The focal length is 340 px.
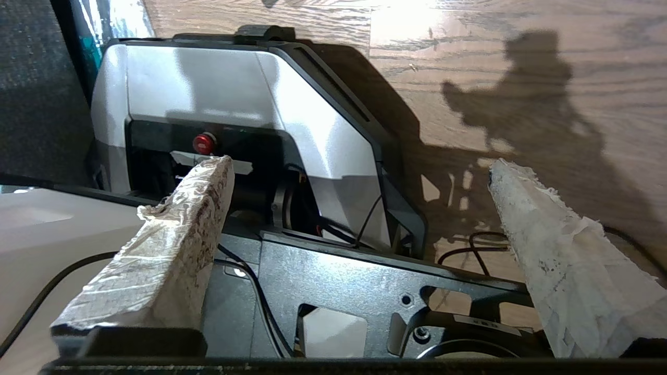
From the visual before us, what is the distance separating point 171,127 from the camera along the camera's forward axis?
0.495 metres

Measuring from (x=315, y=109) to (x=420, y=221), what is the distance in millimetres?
214

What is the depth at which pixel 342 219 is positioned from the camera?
481mm

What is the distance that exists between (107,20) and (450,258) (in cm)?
86.8

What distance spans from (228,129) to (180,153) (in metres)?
0.106

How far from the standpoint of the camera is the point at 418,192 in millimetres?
688

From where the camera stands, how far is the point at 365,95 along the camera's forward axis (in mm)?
631

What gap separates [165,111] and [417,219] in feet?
1.301

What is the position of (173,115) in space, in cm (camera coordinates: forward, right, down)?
(48.4, -23.6, -10.6)

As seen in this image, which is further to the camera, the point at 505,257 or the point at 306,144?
the point at 505,257

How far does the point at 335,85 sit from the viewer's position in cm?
43.9

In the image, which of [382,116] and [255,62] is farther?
[382,116]

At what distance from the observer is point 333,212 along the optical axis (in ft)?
1.572

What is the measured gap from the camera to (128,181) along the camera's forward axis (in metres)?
0.562

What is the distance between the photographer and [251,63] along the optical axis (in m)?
0.408

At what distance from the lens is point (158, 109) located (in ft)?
1.601

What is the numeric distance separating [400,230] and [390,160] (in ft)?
0.365

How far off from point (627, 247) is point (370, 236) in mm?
508

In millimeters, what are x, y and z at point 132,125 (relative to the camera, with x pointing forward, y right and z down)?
(517, -318, -98)

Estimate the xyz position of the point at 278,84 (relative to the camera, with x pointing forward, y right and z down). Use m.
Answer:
(0.410, -0.071, -0.128)
